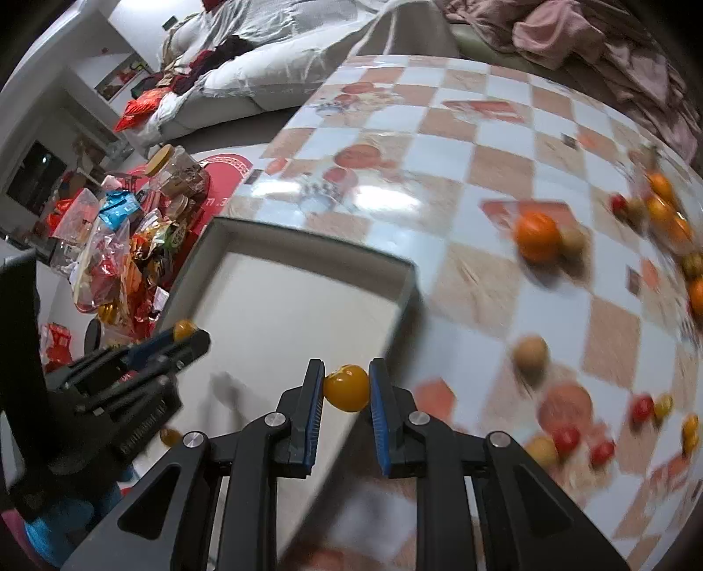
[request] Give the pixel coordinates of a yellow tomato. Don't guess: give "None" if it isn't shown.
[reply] column 347, row 388
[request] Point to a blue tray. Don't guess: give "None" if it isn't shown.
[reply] None
